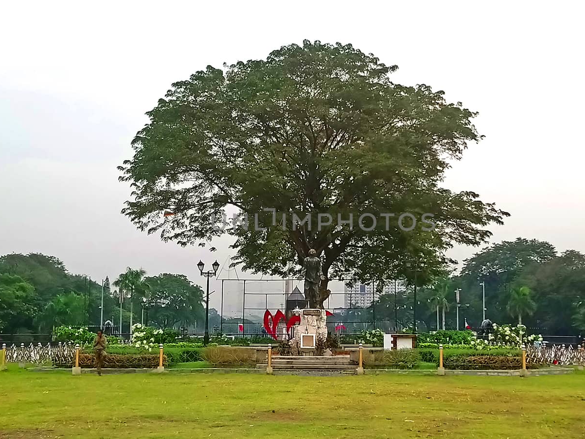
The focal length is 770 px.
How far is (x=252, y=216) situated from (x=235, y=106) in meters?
4.83

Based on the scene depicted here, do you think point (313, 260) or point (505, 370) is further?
point (313, 260)

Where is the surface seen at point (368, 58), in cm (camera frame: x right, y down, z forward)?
(335, -712, 3390)

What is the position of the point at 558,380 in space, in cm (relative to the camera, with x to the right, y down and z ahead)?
(718, 433, 2051)

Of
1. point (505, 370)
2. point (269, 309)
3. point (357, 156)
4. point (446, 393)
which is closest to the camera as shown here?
point (446, 393)

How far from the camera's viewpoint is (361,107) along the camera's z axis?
3210cm

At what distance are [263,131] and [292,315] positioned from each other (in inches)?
320

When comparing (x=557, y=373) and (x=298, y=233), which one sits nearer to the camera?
(x=557, y=373)

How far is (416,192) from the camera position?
31705mm

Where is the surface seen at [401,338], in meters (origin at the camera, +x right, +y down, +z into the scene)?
(4.25, 4.61, 29.77)

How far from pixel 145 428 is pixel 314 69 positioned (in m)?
24.0

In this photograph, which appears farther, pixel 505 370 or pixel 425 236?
pixel 425 236

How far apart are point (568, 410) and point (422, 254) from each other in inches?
795

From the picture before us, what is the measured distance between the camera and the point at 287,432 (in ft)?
34.7

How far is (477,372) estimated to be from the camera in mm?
22359

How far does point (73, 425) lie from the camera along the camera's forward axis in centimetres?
1147

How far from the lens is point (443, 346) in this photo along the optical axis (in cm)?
2842

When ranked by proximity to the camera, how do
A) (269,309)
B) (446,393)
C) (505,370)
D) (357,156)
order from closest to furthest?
1. (446,393)
2. (505,370)
3. (357,156)
4. (269,309)

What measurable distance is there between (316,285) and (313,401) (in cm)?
1648

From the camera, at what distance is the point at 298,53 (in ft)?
110

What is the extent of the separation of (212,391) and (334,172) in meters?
14.6

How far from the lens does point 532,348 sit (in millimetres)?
25605

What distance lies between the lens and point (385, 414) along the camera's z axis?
1265 centimetres
